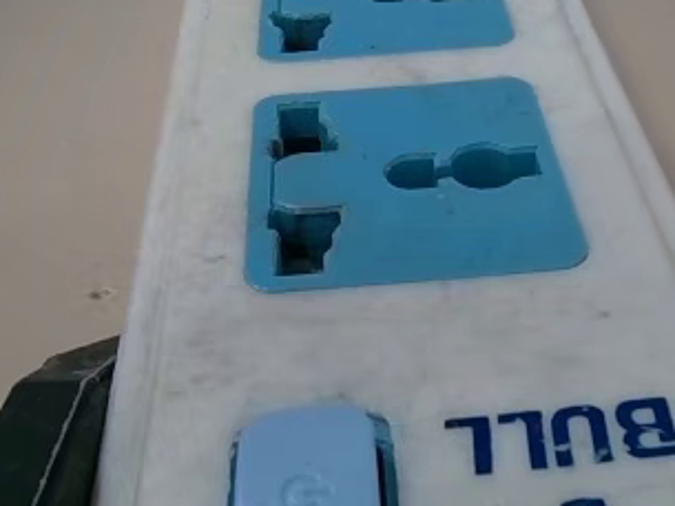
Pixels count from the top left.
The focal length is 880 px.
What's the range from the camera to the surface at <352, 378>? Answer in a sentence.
Looking through the camera, the surface at <352, 378> is about 7.4 centimetres away.
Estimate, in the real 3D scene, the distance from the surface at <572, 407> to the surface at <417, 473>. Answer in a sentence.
The distance from the surface at <572, 407> to the surface at <417, 473> is 1.4 centimetres.
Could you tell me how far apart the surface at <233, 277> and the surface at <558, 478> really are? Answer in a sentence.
The direct distance between the surface at <233, 277> and the surface at <558, 478> works out to 3.5 centimetres.
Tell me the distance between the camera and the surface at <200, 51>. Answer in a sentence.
The distance between the lens and the surface at <200, 51> is 11.3 centimetres.
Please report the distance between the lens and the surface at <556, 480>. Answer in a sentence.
From the viewpoint of this photo, the surface at <556, 480> is 6.7 centimetres away.
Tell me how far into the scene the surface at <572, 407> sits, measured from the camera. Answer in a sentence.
Along the camera's viewing axis, the surface at <572, 407> is 7.1 centimetres out.
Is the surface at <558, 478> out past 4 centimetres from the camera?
yes
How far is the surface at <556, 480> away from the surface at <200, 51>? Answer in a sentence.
Measured point to point, the surface at <556, 480> and the surface at <200, 51> are 7.2 centimetres apart.
